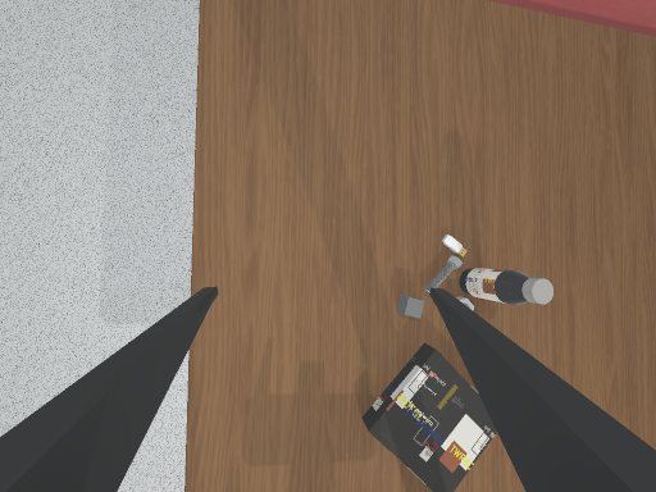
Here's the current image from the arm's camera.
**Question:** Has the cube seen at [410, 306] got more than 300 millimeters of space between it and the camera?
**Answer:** Yes

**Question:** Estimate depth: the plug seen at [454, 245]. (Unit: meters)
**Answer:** 0.410 meters

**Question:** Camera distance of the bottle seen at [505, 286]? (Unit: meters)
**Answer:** 0.337 meters

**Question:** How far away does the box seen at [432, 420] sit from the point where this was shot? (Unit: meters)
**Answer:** 0.369 meters

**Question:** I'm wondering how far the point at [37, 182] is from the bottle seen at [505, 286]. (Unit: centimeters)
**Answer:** 162.8 centimeters

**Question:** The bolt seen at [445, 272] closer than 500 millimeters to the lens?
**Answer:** Yes

